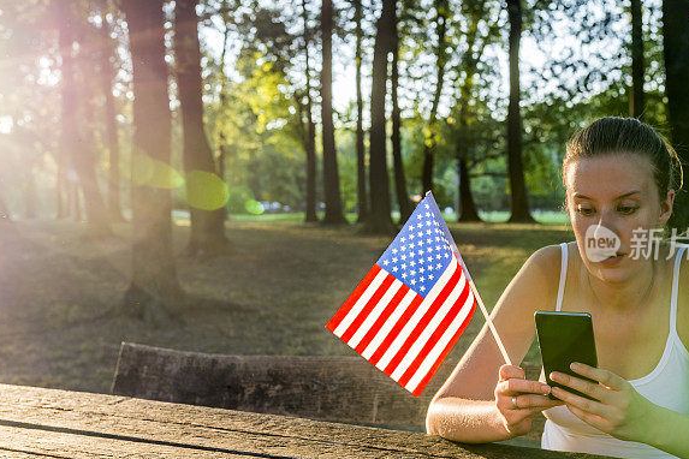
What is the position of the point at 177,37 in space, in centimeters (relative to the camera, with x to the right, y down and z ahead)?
(-362, -416, 1679)

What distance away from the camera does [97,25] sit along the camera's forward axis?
27.7 metres

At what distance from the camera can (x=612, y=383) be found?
77.1 inches

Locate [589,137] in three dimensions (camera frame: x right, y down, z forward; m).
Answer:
(0.85, -0.32, 2.61)

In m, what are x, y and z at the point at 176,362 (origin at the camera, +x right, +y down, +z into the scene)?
(-0.81, 0.64, 3.70)

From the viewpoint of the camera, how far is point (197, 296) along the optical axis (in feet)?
40.6

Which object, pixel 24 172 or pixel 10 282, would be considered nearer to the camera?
pixel 10 282

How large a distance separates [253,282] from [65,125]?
14.0 metres

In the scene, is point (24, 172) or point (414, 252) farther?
point (24, 172)

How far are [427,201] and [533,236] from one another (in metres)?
19.2

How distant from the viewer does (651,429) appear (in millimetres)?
2063

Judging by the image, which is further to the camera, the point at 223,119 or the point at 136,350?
the point at 223,119

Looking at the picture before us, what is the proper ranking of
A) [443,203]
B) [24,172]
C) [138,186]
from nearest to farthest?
[138,186], [24,172], [443,203]

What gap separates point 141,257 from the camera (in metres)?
10.9

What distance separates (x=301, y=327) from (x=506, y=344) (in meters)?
7.75

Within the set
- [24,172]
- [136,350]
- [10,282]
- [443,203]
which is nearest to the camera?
[136,350]

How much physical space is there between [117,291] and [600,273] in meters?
12.0

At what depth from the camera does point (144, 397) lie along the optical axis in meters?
3.70

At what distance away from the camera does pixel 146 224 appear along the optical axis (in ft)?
35.3

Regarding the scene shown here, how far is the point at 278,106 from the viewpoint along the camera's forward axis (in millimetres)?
37052

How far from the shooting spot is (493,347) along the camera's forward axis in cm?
282

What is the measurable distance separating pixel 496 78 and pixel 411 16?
13682mm

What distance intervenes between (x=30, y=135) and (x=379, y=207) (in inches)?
909
